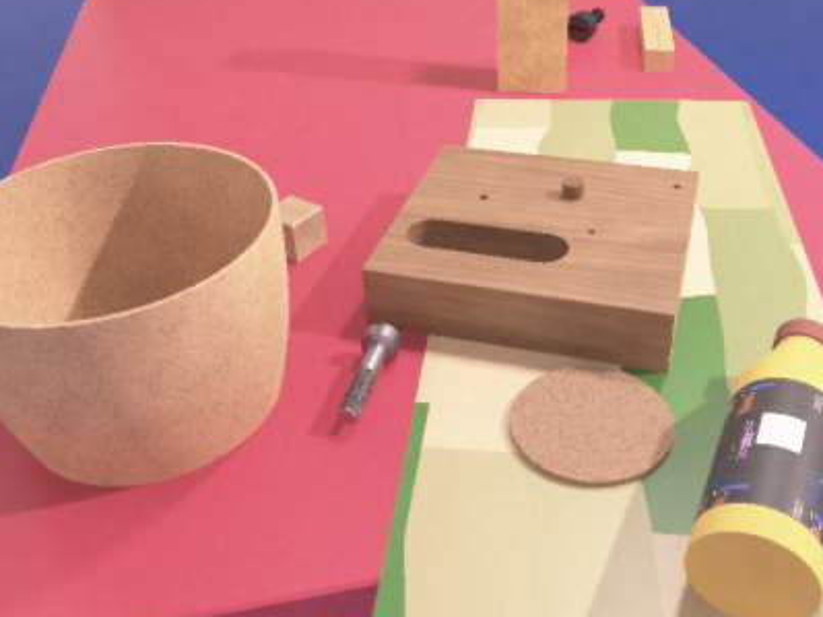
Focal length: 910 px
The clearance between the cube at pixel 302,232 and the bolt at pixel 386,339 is 109 millimetres.
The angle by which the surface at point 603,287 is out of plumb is 90°.
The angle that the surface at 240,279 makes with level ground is 90°.
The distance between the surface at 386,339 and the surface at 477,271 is 65 millimetres.
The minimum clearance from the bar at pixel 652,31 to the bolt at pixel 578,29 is 36 millimetres.
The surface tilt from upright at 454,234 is 0°.
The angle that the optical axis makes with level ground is 37°.
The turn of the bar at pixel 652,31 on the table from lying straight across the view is 81°.
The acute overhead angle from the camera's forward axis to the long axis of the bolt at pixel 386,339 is 19°.
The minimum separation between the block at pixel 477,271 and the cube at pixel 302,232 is 61 millimetres.
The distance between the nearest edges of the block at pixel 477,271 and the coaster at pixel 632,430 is 9 millimetres.
